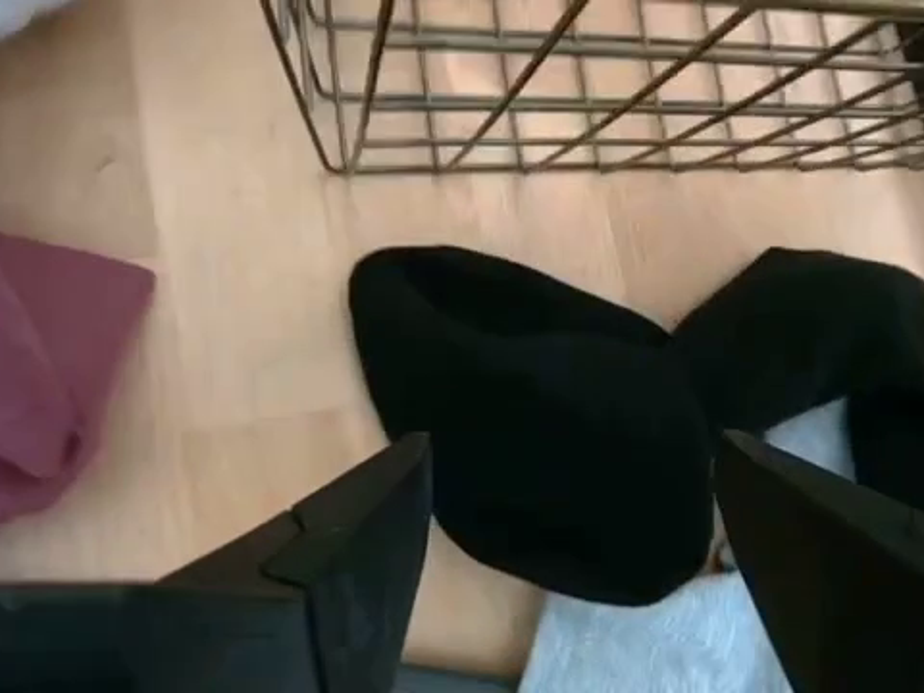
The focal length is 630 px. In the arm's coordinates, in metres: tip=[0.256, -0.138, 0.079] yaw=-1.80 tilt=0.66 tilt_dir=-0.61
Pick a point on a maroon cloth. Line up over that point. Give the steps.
Maroon cloth: at (18, 310)
Going straight down, the gripper lands at: (471, 474)
Gap right in the image ≈ -0.099 m
Gap up in the image ≈ 0.026 m
Image right, in the arm's axes = (cos(yaw), sin(yaw)) = (cos(-1.80), sin(-1.80)) = (-0.227, -0.974)
Image up, in the arm's axes = (-sin(yaw), cos(yaw)) = (0.974, -0.227)
Move = gap right × image right + gap up × image up = -0.099 × (-0.227, -0.974) + 0.026 × (0.974, -0.227) = (0.048, 0.091) m
Goal = tip + move = (0.256, -0.138) + (0.048, 0.091) = (0.304, -0.047) m
Distance to move = √(0.048² + 0.091²) = 0.103 m
Lined up before moving (within 0.02 m)? 0.103 ≥ 0.02, so no
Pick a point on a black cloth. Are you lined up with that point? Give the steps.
Black cloth: at (514, 366)
Going straight down, the gripper lands at: (471, 474)
Gap right in the image ≈ 0.010 m
Gap up in the image ≈ 0.031 m
Image right, in the arm's axes = (cos(yaw), sin(yaw)) = (cos(-1.80), sin(-1.80)) = (-0.227, -0.974)
Image up, in the arm's axes = (-sin(yaw), cos(yaw)) = (0.974, -0.227)
Move = gap right × image right + gap up × image up = 0.010 × (-0.227, -0.974) + 0.031 × (0.974, -0.227) = (0.028, -0.017) m
Goal = tip + move = (0.256, -0.138) + (0.028, -0.017) = (0.284, -0.155) m
Distance to move = √(0.028² + (-0.017)²) = 0.033 m
Lined up (within 0.02 m)? 0.033 ≥ 0.02, so no
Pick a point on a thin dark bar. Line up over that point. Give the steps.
Thin dark bar: at (668, 74)
Going straight down, the gripper lands at: (471, 474)
Gap right in the image ≈ 0.025 m
Gap up in the image ≈ 0.083 m
Image right, in the arm's axes = (cos(yaw), sin(yaw)) = (cos(-1.80), sin(-1.80)) = (-0.227, -0.974)
Image up, in the arm's axes = (-sin(yaw), cos(yaw)) = (0.974, -0.227)
Move = gap right × image right + gap up × image up = 0.025 × (-0.227, -0.974) + 0.083 × (0.974, -0.227) = (0.075, -0.043) m
Goal = tip + move = (0.256, -0.138) + (0.075, -0.043) = (0.331, -0.181) m
Distance to move = √(0.075² + (-0.043)²) = 0.086 m
Lined up before moving (within 0.02 m)? 0.086 ≥ 0.02, so no
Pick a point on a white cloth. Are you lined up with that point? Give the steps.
White cloth: at (686, 645)
Going straight down, the gripper lands at: (471, 474)
Gap right in the image ≈ 0.072 m
Gap up in the image ≈ -0.051 m
Image right, in the arm's axes = (cos(yaw), sin(yaw)) = (cos(-1.80), sin(-1.80)) = (-0.227, -0.974)
Image up, in the arm's axes = (-sin(yaw), cos(yaw)) = (0.974, -0.227)
Move = gap right × image right + gap up × image up = 0.072 × (-0.227, -0.974) + (-0.051) × (0.974, -0.227) = (-0.066, -0.059) m
Goal = tip + move = (0.256, -0.138) + (-0.066, -0.059) = (0.190, -0.197) m
Distance to move = √((-0.066)² + (-0.059)²) = 0.089 m
Lined up (within 0.02 m)? 0.089 ≥ 0.02, so no
